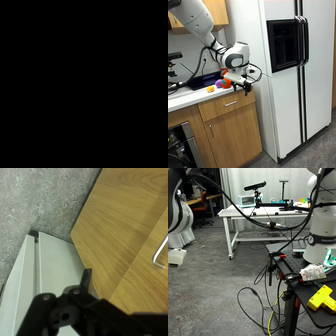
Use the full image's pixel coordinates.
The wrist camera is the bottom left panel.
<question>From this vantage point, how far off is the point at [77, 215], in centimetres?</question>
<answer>101.5 centimetres</answer>
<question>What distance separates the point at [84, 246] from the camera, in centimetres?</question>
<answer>67.1 centimetres</answer>
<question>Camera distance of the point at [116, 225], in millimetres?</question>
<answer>506 millimetres</answer>
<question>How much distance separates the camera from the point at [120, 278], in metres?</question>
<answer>0.398 metres</answer>
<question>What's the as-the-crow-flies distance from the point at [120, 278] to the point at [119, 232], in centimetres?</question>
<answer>14.5 centimetres</answer>
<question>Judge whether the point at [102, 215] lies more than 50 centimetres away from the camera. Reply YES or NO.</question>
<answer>YES</answer>
